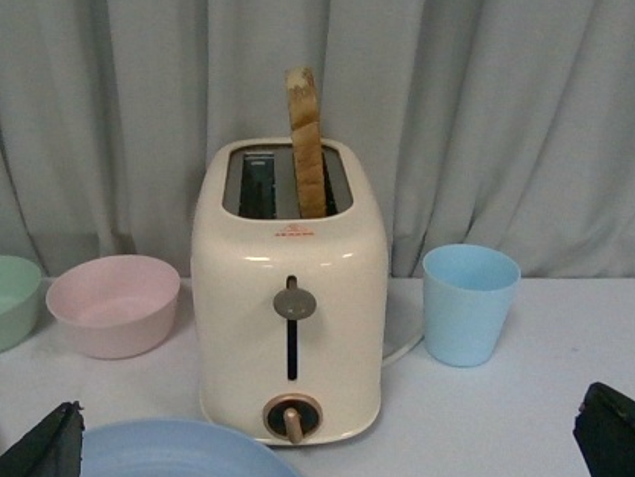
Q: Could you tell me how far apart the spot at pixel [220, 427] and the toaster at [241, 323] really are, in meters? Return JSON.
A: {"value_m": 0.086}
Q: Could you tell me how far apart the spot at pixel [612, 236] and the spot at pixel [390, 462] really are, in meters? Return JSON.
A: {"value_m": 0.343}
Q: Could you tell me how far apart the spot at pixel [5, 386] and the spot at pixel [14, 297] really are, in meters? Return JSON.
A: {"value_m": 0.118}
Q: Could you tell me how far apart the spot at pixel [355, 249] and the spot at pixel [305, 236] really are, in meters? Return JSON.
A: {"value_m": 0.031}
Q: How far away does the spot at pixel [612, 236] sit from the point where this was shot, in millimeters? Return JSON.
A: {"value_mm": 618}
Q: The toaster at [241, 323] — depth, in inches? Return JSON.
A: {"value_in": 14.6}
